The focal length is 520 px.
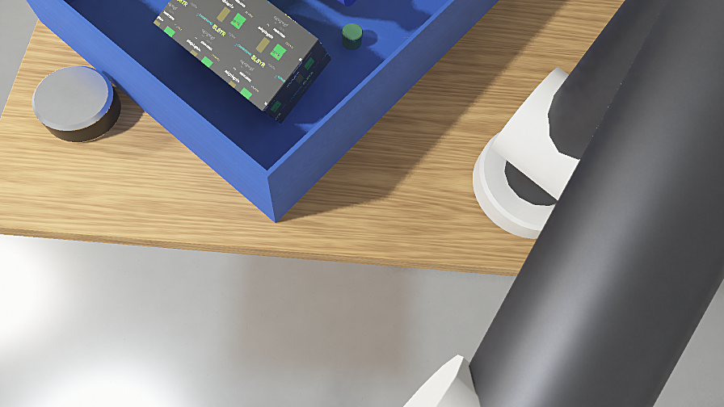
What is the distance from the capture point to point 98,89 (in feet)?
1.907

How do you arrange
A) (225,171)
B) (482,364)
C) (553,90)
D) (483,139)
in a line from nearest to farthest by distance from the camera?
(482,364), (553,90), (225,171), (483,139)

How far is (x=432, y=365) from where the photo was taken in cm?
140.6

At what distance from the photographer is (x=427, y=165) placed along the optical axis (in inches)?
24.49

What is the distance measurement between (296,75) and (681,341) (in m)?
0.452

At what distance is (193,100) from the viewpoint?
2.045 feet

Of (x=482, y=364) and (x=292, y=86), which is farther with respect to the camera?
(x=292, y=86)

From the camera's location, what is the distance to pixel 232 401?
1326 mm

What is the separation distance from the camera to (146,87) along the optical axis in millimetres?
528

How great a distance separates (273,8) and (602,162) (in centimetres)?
43.8

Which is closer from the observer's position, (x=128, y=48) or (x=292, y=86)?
(x=292, y=86)

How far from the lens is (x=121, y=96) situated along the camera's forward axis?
24.41 inches

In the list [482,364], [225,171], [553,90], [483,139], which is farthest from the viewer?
[483,139]

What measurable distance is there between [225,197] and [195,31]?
0.618 ft

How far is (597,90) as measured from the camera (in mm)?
405

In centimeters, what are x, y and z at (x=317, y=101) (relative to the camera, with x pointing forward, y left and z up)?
(63.9, 5.4, 12.5)

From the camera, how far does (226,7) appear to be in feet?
1.898

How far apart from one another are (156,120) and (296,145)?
0.743 ft

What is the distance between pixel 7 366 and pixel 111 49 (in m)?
1.168

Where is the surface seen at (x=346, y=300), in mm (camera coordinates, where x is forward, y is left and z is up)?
(1452, 44, -269)

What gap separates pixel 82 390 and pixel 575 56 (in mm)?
1336

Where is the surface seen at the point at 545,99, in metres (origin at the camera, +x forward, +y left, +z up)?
(0.482, -0.169, 0.096)
